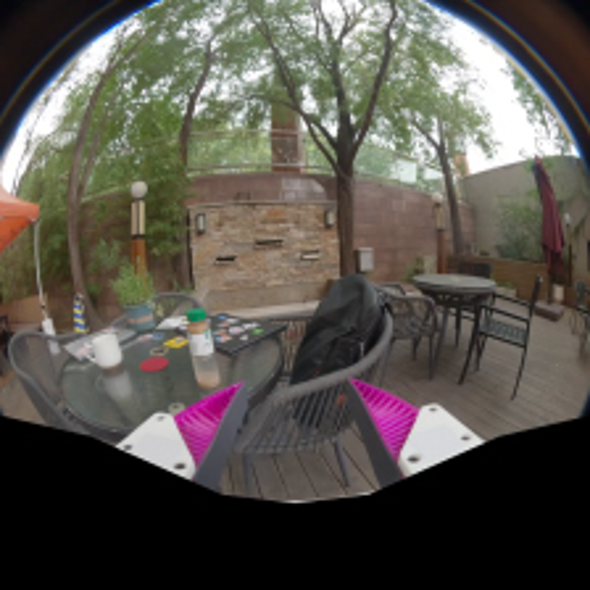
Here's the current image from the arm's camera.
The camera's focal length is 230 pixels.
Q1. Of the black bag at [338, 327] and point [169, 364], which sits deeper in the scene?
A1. The black bag at [338, 327] lies farther out.

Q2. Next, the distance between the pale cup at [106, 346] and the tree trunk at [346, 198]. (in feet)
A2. About 13.9 feet.

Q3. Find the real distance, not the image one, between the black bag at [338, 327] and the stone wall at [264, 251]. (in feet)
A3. Around 10.7 feet.

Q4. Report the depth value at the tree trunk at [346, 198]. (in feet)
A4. The depth is 12.9 feet.

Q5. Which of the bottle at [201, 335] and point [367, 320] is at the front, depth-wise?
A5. Looks like the bottle at [201, 335].

